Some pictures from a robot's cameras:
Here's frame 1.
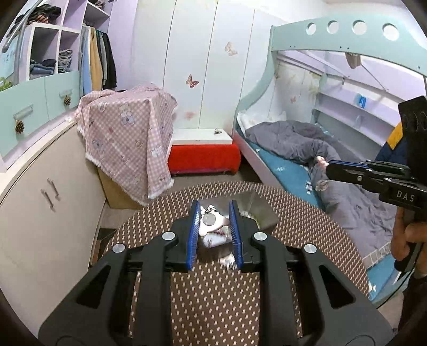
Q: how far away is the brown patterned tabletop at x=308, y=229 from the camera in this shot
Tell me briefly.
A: 33.2 centimeters, roughly.
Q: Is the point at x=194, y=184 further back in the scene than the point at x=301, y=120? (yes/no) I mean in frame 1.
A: no
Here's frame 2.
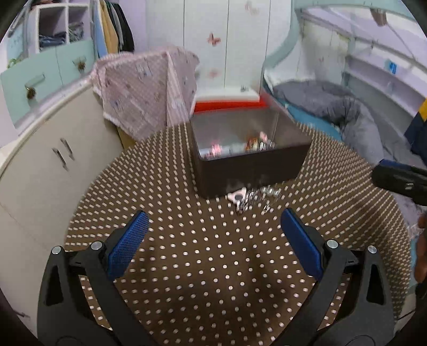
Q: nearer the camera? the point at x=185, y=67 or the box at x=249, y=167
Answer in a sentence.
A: The box at x=249, y=167 is closer to the camera.
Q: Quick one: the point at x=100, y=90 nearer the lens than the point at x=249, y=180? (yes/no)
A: no
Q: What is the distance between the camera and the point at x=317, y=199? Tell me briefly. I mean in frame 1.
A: Around 84.6 centimeters.
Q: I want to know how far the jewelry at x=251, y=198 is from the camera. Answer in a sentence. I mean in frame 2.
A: Its depth is about 20.0 centimeters.
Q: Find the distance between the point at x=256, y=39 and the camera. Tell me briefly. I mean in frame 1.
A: Somewhere near 122.0 centimeters.
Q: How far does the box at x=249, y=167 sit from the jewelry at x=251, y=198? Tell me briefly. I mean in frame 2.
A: Roughly 4.5 centimeters in a straight line.
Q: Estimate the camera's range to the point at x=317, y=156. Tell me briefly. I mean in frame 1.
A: 100.8 centimeters or so.
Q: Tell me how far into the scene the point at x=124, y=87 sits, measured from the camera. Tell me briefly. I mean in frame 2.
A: Maybe 74.4 centimeters.
